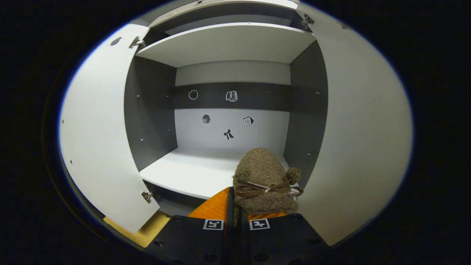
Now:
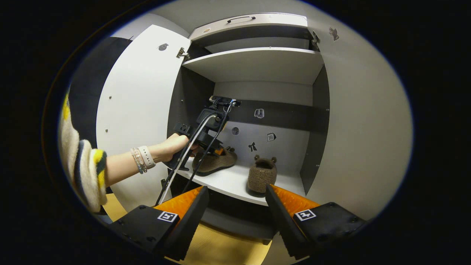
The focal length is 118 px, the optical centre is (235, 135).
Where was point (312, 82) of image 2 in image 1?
[291, 60]
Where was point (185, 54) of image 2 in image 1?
[140, 42]
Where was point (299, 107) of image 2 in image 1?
[276, 86]
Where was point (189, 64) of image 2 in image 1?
[144, 52]
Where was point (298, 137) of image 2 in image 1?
[277, 119]
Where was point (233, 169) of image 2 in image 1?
[214, 164]
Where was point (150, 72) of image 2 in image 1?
[101, 72]
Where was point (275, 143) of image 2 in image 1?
[252, 127]
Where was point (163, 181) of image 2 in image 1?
[145, 194]
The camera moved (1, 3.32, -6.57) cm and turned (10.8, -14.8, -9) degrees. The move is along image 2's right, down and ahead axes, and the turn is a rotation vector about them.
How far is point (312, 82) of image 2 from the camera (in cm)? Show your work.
Match in image 1: (291, 60)
Lens distortion: too large to triangulate
Depth by eye ≈ 36.4 cm
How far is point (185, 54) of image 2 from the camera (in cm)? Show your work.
Match in image 1: (140, 42)
Lens distortion: too large to triangulate
Depth by eye ≈ 32.8 cm
